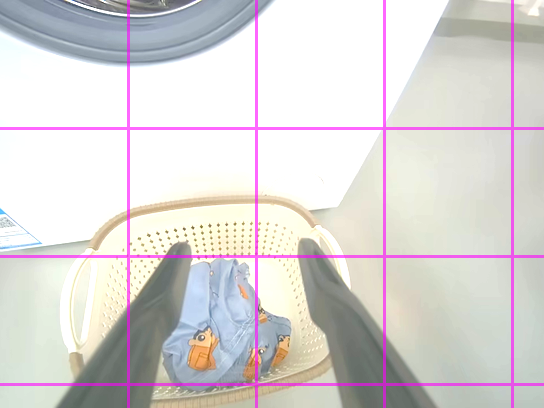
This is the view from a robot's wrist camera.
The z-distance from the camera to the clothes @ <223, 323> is 28.9 cm.
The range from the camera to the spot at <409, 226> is 53.4 cm.
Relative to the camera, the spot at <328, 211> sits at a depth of 52.8 cm.
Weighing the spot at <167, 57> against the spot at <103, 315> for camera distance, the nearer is the spot at <167, 57>.
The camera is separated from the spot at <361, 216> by 53.2 cm.
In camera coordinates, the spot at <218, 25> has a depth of 23.2 cm.
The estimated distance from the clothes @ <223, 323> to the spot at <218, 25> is 28.6 cm.
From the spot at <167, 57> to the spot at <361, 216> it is 42.2 cm.
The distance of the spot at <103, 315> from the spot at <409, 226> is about 50.9 cm.
